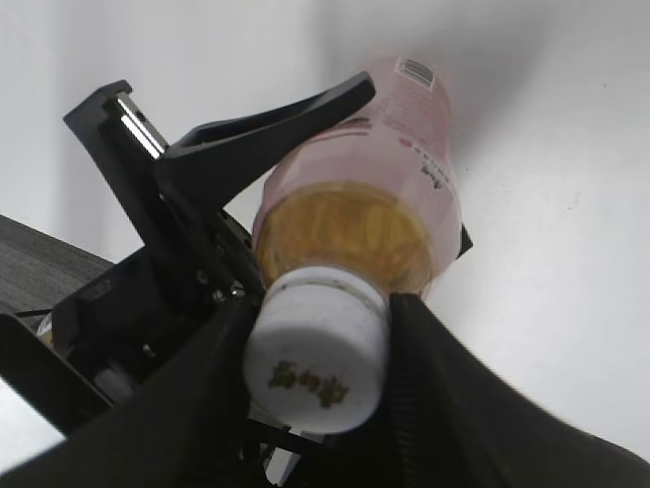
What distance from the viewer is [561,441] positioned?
6.4cm

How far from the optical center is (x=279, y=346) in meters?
0.09

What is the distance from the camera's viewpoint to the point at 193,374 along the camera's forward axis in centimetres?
8.3

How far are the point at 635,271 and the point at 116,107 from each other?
265 mm

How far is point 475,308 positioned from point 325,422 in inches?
9.47

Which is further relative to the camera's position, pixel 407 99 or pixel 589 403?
pixel 589 403

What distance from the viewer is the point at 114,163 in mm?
158

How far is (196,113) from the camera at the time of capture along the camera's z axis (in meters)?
0.36

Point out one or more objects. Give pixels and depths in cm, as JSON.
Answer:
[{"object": "bottle", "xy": [361, 218], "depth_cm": 11.4}, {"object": "cap", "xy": [320, 351], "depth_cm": 8.9}]

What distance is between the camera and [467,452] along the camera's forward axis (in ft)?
0.21

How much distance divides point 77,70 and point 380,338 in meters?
0.39

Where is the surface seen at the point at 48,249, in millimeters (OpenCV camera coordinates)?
(-778, 67, 1402)

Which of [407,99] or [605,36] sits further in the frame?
[605,36]

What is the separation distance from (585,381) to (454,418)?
27.5 cm

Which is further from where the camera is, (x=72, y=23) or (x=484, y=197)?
(x=72, y=23)

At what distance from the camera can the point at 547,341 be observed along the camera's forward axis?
0.991 ft

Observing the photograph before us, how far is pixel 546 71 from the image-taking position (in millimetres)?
258

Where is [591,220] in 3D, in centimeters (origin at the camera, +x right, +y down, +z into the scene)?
(14.2, -0.3, 27.1)
